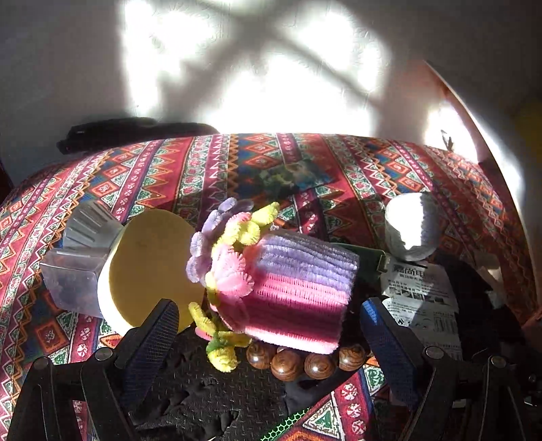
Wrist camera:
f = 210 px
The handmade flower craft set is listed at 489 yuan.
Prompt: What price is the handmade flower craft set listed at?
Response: 489 yuan

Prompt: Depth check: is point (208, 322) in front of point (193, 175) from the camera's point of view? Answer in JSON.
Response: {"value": true}

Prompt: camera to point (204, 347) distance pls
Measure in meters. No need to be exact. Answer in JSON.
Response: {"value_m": 0.13}

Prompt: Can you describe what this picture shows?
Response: An open black gripper reaches toward a fuzzy pink and purple craft item with flowers, surrounded by brown beads, a pale yellow round object, clear plastic and a white roll-like object on a colourful patterned cloth.

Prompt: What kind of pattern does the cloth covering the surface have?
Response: Colourful geometric stripes with zigzags and triangles

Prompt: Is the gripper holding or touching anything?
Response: The gripper's jaws are open around a fuzzy pink and purple item, but it isn't clear whether they are touching it.

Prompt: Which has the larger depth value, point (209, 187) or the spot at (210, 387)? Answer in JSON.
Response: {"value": "point (209, 187)"}

